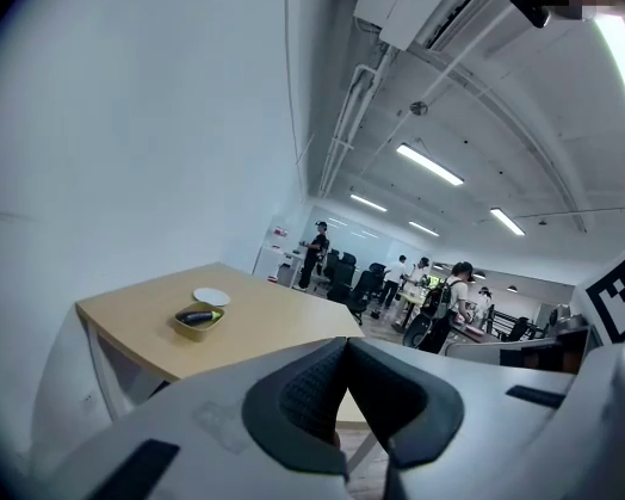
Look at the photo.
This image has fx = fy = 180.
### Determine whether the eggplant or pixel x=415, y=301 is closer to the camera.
eggplant

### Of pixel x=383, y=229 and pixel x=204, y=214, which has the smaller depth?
pixel x=204, y=214

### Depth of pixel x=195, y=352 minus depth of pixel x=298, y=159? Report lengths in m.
-2.03

